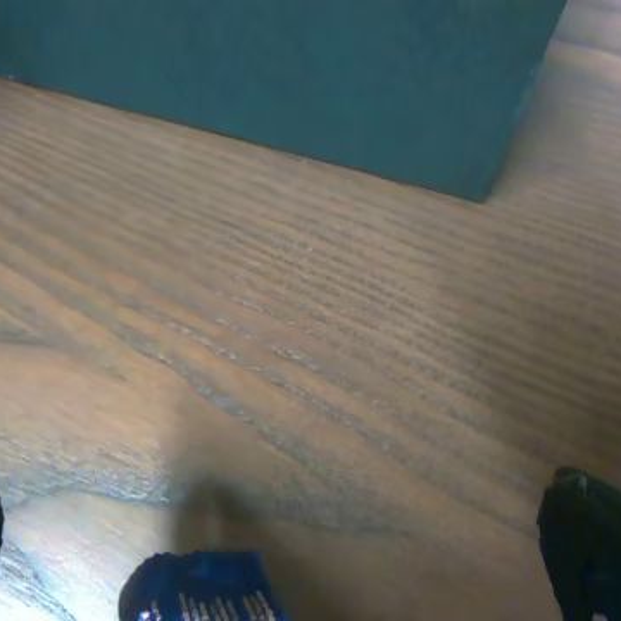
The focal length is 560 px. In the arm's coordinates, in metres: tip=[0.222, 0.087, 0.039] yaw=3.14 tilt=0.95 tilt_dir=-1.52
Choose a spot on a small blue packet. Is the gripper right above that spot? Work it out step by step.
Small blue packet: pixel (204, 585)
Where the gripper would land: (279, 549)
Gap right in the image: about -0.015 m
Gap up in the image: about -0.010 m
Image right, in the arm's axes = (cos(yaw), sin(yaw)) = (cos(3.14), sin(3.14)) = (-1.000, 0.002)
Image up, in the arm's axes = (-sin(yaw), cos(yaw)) = (-0.002, -1.000)
Move = gap right * image right + gap up * image up = -0.015 * (-1.000, 0.002) + (-0.010) * (-0.002, -1.000) = (0.015, 0.010) m
Goal = tip + move = (0.222, 0.087) + (0.015, 0.010) = (0.237, 0.097) m
Distance to move = sqrt(0.015^2 + 0.010^2) = 0.018 m
Lined up (within 0.02 m)? 0.018 < 0.02, so yes
